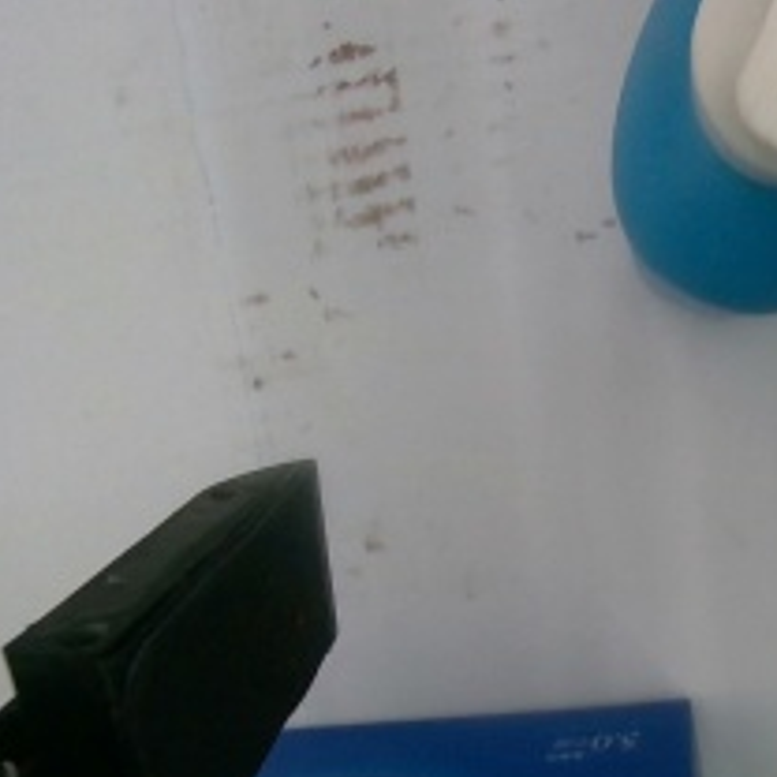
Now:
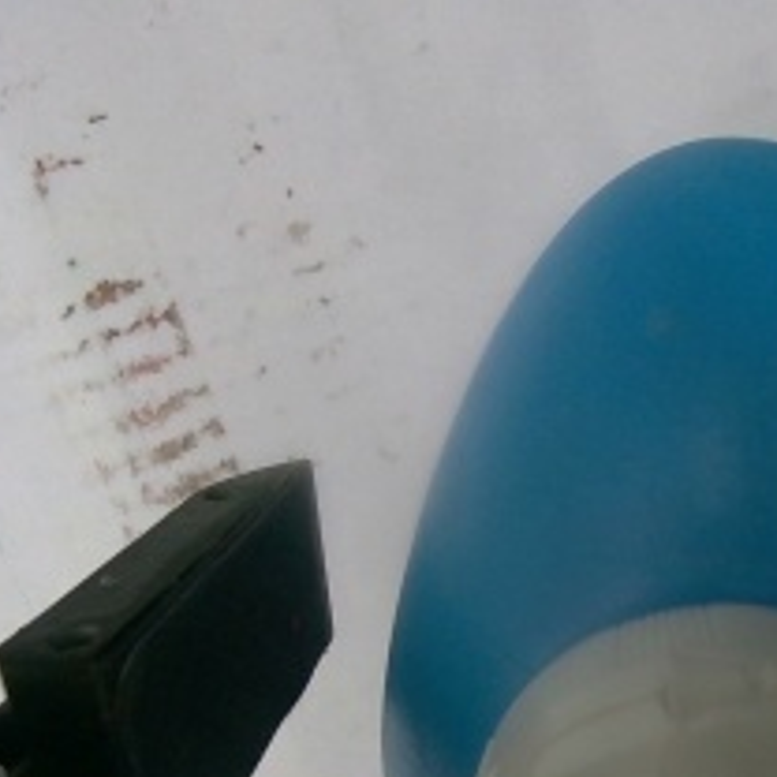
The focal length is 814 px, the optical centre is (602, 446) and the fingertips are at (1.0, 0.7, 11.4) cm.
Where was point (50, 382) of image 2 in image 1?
[288, 116]
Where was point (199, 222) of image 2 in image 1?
[429, 9]
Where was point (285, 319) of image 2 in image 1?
[475, 95]
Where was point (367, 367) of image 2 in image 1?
[530, 144]
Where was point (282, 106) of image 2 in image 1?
out of view
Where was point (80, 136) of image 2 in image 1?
out of view
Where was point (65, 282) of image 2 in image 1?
[318, 39]
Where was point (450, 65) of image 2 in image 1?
out of view
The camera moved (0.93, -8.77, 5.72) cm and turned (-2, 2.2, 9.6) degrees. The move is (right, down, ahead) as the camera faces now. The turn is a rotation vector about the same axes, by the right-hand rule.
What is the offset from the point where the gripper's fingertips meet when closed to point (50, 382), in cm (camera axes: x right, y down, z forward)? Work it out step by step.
Match in image 1: (288, 116)
Lens distortion: small
Without the rotation = (288, 116) rotated by (2, -2.2, -9.6) degrees = (192, 138)
Disparity in y = 138 - 382 = -244 px
Pixels from centre = 138 - 446 = -308 px
Depth = (focal length * move down - pixels from centre * move ahead) / disparity = (814 * (-8.77) - (-308) * 5.72) / (-244) = (-7138.78 - (-1761.76)) / (-244) = -5377.02 / (-244) = 22.0 cm
Right of the camera ≈ -15.1 cm
Down from the camera ≈ -1.7 cm
From the fingertips = (right, down, depth) - fingertips = (-15.1, -1.7, 22.0) - (1.0, 0.7, 11.4) = (-16.1, -2.4, 10.6) cm
Would closing now pinch that exact spot? no
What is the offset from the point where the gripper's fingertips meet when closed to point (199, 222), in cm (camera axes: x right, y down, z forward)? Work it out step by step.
Match in image 1: (429, 9)
Lens distortion: small
Without the rotation = (429, 9) rotated by (2, -2.2, -9.6) degrees = (317, 6)
Disparity in y = 6 - 222 = -216 px
Pixels from centre = 6 - 446 = -440 px
Depth = (focal length * move down - pixels from centre * move ahead) / disparity = (814 * (-8.77) - (-440) * 5.72) / (-216) = (-7138.78 - (-2516.8)) / (-216) = -4621.98 / (-216) = 21.4 cm
Right of the camera ≈ -10.7 cm
Down from the camera ≈ -6.0 cm
From the fingertips = (right, down, depth) - fingertips = (-10.7, -6.0, 21.4) - (1.0, 0.7, 11.4) = (-11.7, -6.7, 10.0) cm
Would closing now pinch that exact spot? no
